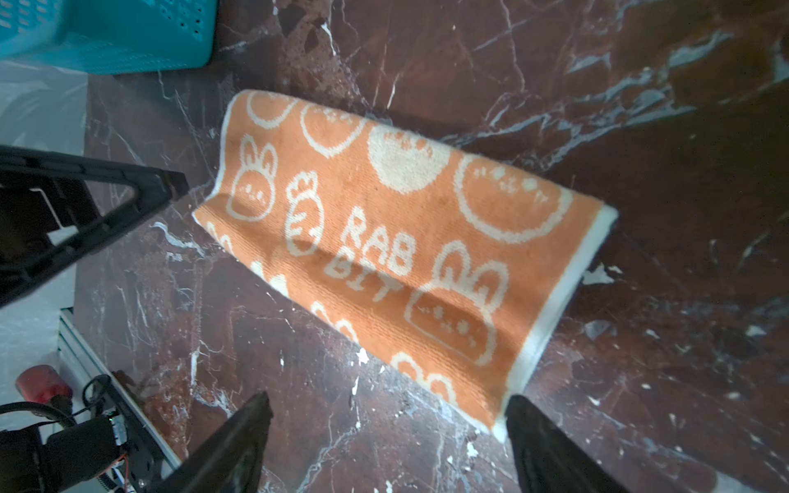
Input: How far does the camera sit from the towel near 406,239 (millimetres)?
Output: The estimated depth of the towel near 406,239 from the camera is 157 mm.
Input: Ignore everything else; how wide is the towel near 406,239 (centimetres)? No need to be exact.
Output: The span of the towel near 406,239 from edge to edge is 11 cm.
